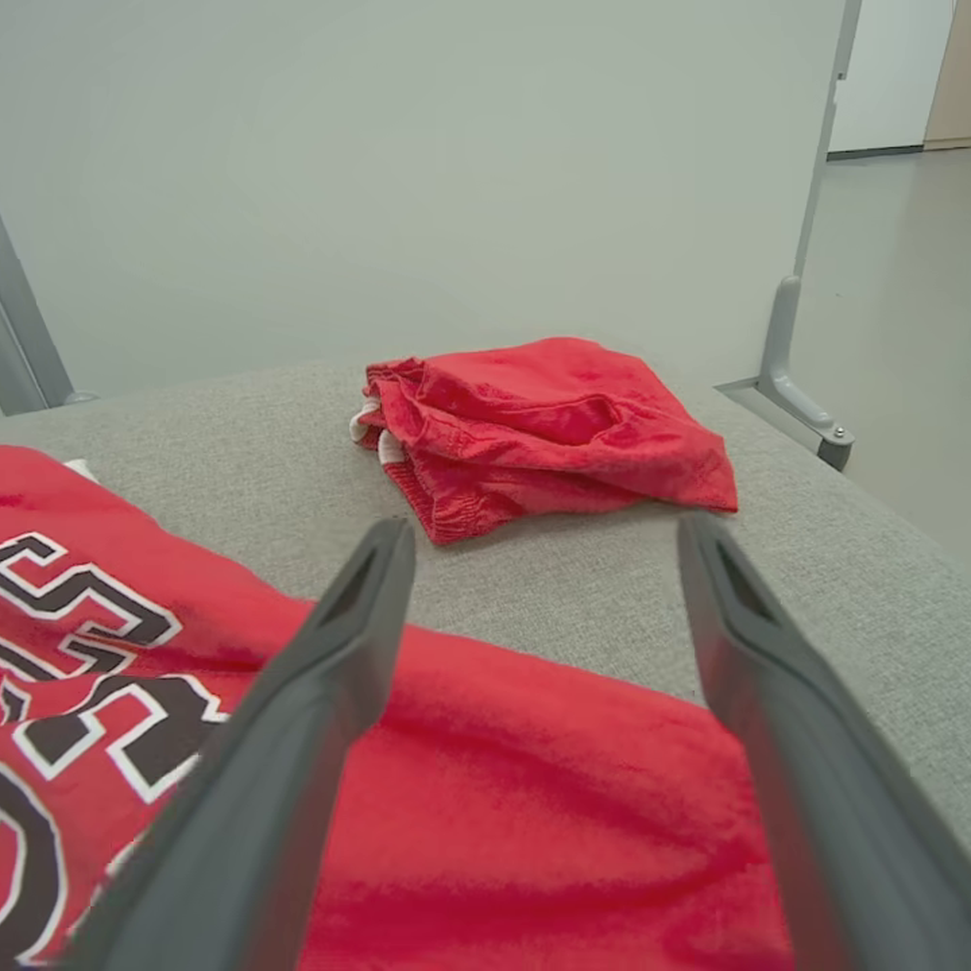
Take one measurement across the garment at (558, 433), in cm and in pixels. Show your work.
Physical span ≈ 15.2 cm
Opposite edges: (379, 454), (693, 419)
Span in the image = sqrt((693 - 379)^2 + (454 - 419)^2) = 316 px
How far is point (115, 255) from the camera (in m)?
0.672
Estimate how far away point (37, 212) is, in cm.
62.7
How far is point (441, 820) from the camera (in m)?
0.174
